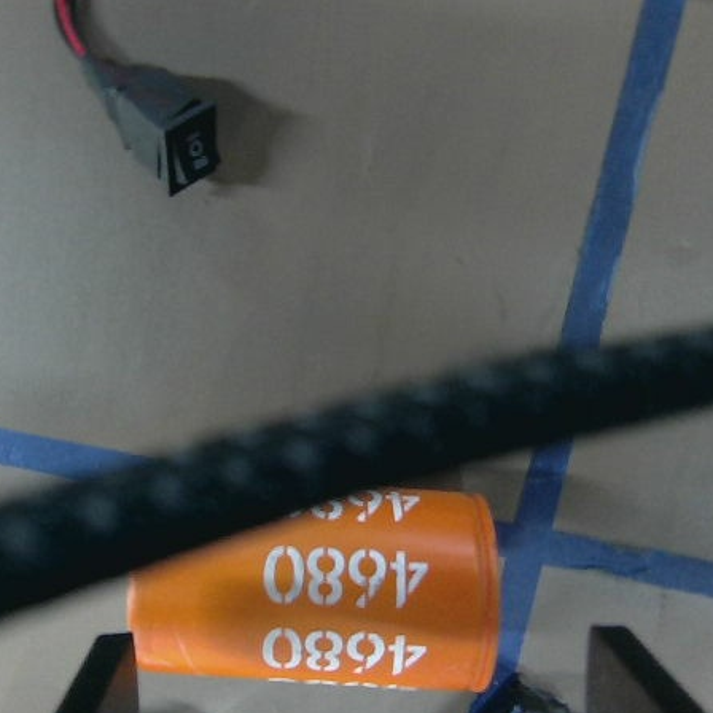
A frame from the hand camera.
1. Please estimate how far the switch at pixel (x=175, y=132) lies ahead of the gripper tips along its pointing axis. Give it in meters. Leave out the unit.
0.019
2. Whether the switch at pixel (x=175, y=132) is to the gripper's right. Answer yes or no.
No
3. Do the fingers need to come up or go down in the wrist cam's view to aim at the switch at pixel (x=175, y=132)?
up
